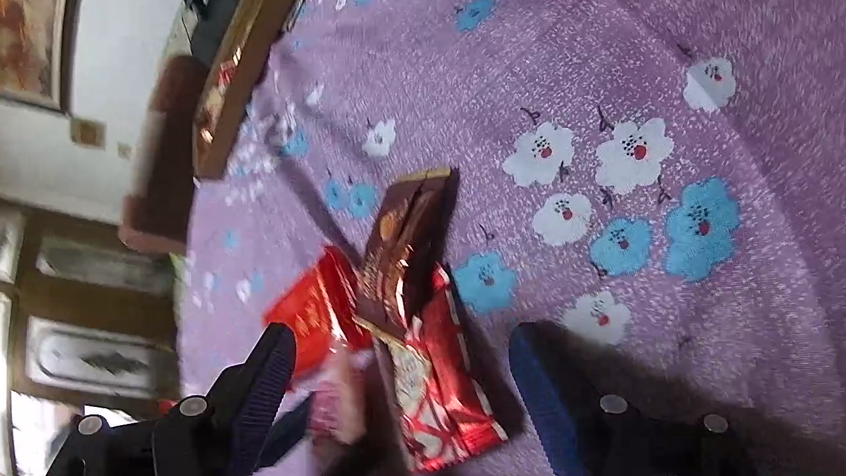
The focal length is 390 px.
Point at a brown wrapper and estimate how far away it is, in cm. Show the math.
Pixel: (398, 260)
Endpoints: (383, 336), (418, 172)
Size in pixels = √((418 - 383)² + (336 - 172)²) = 168 px
Real size ≈ 7.4 cm
Depth = focal length · real size / size in pixels = 390 · 7.4 / 168 = 17.2 cm
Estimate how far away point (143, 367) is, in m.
2.531
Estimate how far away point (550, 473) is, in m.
0.099
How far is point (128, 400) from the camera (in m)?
2.311
